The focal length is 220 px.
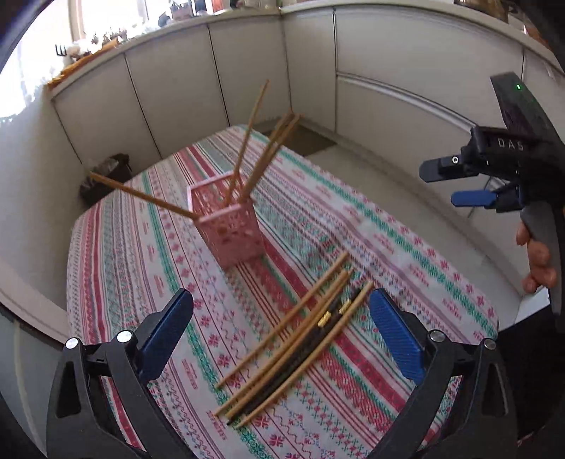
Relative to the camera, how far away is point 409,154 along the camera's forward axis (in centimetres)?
69.2

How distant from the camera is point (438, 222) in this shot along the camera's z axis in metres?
0.691

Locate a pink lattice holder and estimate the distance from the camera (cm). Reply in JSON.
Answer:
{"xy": [229, 226], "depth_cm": 24.2}

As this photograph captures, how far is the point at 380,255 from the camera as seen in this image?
11.06 inches

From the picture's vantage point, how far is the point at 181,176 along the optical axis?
1.505 ft

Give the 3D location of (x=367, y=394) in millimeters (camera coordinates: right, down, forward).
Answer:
(90, 174, 170)

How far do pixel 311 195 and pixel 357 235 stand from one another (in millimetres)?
112

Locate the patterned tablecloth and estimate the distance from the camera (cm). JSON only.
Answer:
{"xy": [370, 240], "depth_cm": 30.0}

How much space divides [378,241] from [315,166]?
0.215m

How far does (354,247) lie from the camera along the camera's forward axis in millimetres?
296

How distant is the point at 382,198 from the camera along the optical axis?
795 mm

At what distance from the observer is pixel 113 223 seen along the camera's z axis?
37.9cm

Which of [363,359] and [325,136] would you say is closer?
[363,359]

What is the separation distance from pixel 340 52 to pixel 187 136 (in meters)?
0.835

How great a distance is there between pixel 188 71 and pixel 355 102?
77.5 cm

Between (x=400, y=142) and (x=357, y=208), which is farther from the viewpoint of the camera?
(x=400, y=142)

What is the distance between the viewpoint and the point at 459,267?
1.847 feet

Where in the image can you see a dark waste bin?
(106,173)

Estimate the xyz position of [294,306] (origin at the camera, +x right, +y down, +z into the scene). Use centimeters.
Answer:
(1.5, 9.0, 25.2)

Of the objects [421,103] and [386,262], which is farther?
[421,103]
